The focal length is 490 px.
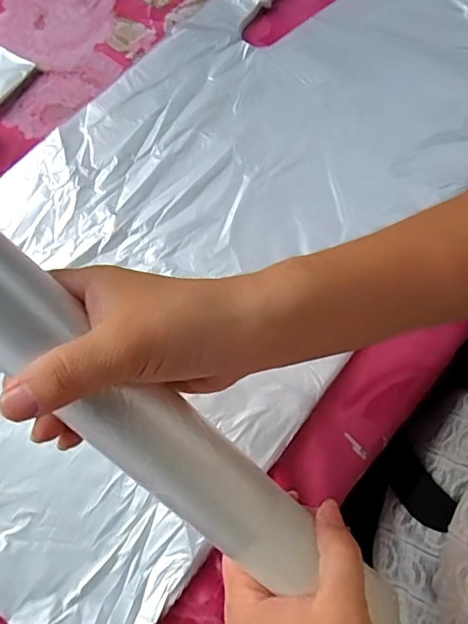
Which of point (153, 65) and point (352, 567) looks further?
point (153, 65)

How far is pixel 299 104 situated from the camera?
423 mm

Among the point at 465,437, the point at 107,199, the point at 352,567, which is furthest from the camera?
the point at 107,199

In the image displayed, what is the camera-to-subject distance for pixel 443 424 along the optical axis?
388mm

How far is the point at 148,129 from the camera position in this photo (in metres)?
0.418

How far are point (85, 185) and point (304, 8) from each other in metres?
0.282

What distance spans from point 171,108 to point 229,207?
0.110m

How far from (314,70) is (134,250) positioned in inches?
9.36

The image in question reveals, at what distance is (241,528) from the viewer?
236mm

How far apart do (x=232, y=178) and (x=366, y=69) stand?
0.559ft

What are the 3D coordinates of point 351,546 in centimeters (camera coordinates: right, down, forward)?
(5.8, 10.9, 23.6)

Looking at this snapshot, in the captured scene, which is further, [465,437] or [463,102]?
[463,102]

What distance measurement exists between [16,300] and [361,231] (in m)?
0.281

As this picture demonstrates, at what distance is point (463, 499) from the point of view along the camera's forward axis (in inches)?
12.67

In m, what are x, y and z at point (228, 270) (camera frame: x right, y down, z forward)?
(-0.001, -0.037, 0.386)

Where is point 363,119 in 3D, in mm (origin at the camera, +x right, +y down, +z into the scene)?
(121, -179, 419)

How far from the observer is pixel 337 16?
44.2cm

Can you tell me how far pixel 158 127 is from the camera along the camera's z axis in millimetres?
418

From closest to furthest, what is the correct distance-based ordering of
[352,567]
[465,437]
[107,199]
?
1. [352,567]
2. [465,437]
3. [107,199]

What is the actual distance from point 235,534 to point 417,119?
0.370m

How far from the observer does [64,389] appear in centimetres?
19.1

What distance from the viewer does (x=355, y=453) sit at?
0.355 metres
